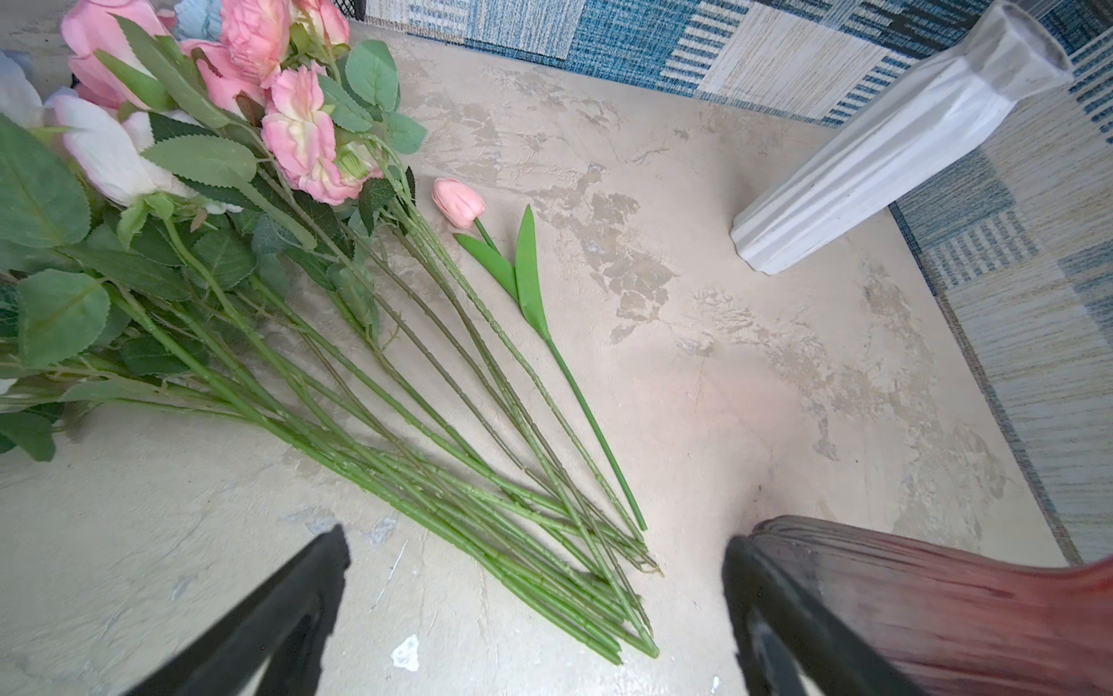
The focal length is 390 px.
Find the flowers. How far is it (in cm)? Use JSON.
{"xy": [300, 139], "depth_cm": 23.6}
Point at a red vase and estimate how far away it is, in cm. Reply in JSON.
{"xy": [963, 602], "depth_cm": 23.1}
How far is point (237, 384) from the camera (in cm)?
23.4
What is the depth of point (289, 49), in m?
0.247
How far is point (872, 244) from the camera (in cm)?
55.6
